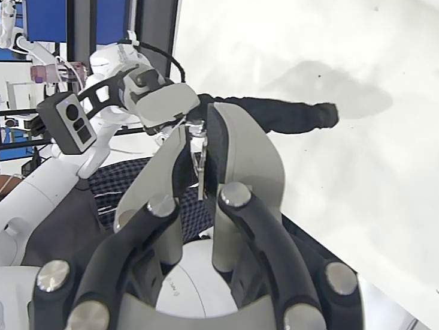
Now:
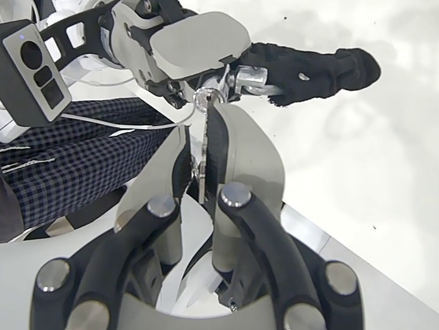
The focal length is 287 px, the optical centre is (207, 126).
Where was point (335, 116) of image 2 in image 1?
[377, 167]
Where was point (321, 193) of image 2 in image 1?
[372, 248]
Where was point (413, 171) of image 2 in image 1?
out of view
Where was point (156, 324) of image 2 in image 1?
on the gripper
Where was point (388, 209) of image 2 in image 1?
out of view
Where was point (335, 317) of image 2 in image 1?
on the gripper
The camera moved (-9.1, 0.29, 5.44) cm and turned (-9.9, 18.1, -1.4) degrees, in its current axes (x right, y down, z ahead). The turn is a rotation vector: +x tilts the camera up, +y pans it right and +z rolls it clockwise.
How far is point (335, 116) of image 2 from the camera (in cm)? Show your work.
Same point in image 1: (377, 167)
Lens distortion: too large to triangulate
Estimated depth ≈ 46.5 cm
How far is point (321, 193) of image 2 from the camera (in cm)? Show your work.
Same point in image 1: (372, 248)
Lens distortion: too large to triangulate
Estimated depth ≈ 50.5 cm
